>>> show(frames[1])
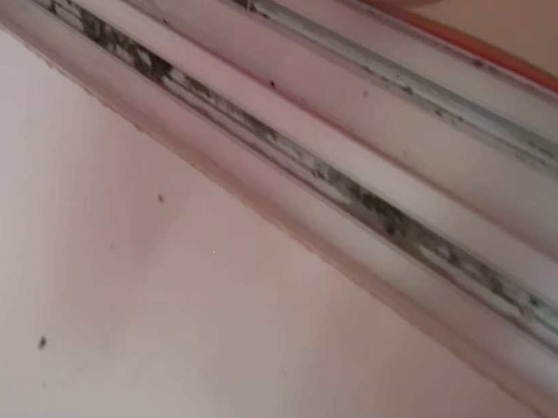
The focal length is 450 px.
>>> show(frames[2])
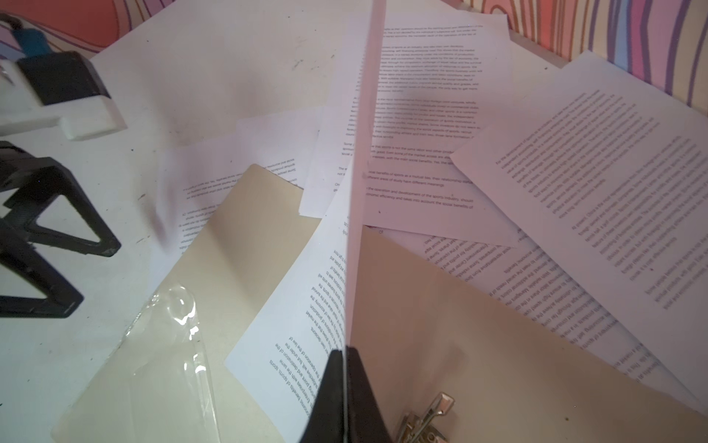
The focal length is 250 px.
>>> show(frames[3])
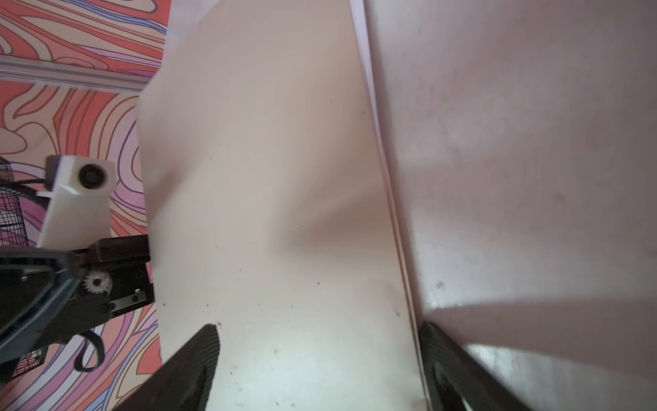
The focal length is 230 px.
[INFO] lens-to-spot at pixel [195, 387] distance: 7.9 cm
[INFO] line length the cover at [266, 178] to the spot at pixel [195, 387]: 9.1 cm
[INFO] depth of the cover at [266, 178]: 13.2 cm
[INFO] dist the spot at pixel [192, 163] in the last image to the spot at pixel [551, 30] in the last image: 20.0 cm
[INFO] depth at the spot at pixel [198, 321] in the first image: 12.8 cm
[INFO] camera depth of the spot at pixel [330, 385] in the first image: 11.4 cm
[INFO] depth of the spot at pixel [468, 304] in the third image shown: 8.1 cm
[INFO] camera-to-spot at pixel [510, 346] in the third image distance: 7.3 cm
